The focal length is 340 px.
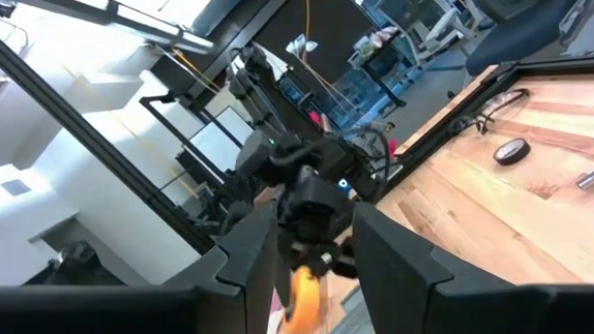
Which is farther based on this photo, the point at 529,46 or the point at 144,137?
the point at 144,137

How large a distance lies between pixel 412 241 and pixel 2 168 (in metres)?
5.403

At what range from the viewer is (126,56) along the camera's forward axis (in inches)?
161.20

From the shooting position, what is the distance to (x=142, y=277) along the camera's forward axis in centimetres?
474.4

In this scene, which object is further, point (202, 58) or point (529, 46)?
point (202, 58)

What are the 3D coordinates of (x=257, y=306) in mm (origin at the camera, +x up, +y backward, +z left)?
(-29, -69, 8)

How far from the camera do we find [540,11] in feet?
5.341

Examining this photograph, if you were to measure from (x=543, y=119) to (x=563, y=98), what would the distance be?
4.3cm

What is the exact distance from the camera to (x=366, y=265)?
0.299 ft

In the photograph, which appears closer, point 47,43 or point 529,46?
point 529,46

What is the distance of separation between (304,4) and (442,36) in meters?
2.194

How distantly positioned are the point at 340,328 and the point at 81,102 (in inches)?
158.81

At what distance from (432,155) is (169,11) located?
362.5 centimetres

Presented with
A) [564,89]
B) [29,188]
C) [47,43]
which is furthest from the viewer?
[29,188]

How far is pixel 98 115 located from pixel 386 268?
4577 mm

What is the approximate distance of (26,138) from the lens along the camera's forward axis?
3.825 m

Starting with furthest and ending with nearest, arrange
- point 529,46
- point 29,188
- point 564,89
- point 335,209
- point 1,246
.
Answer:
point 29,188
point 1,246
point 529,46
point 564,89
point 335,209

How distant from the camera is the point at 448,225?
18.72 inches

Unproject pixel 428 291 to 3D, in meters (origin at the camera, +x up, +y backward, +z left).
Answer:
(-0.022, -0.061, -0.024)

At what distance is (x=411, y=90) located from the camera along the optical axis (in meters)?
4.619

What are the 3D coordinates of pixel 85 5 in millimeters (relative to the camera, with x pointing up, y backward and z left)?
(945, -1918, 1238)

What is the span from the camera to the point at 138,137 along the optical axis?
405.0cm

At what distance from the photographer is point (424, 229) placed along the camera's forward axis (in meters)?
0.514
